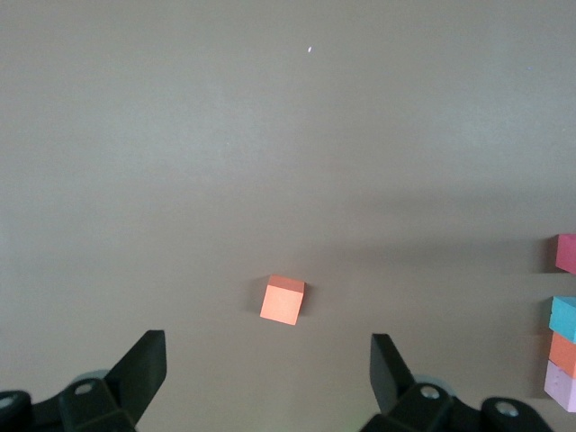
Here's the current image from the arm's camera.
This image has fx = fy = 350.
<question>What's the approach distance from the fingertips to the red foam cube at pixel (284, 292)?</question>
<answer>41.5 cm</answer>
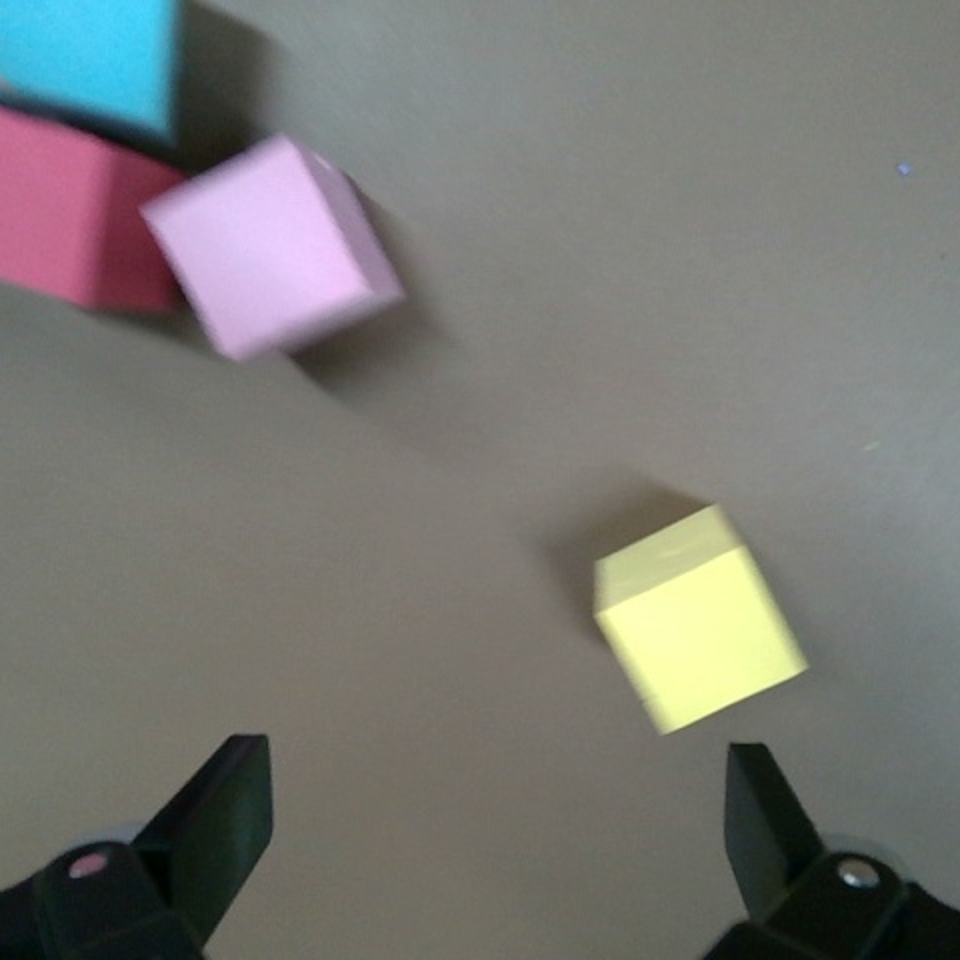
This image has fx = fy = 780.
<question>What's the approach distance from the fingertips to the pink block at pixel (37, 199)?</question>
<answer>13.3 cm</answer>
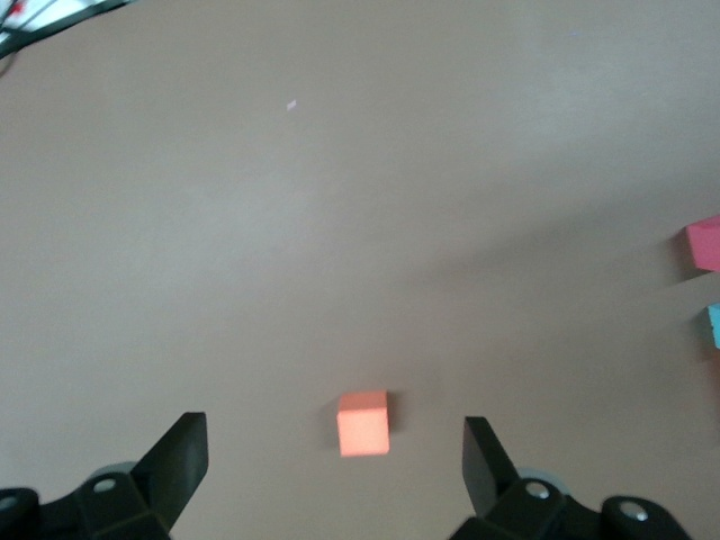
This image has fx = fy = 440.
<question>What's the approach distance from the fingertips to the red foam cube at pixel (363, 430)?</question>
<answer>38.1 cm</answer>
